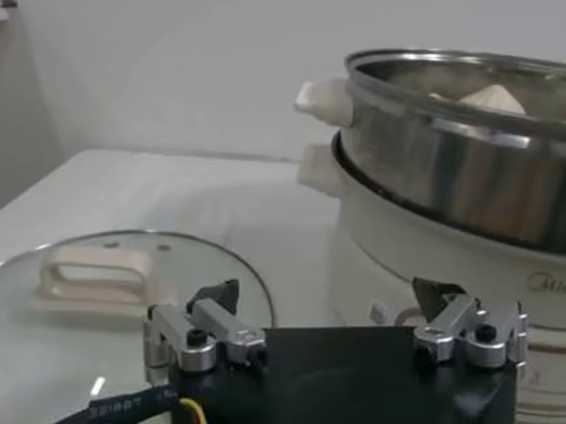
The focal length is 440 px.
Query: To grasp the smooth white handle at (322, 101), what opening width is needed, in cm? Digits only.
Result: 4.3
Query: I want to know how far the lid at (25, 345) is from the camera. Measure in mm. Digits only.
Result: 340
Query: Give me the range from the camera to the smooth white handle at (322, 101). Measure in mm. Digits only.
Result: 327
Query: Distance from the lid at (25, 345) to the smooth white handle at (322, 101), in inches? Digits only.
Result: 11.8
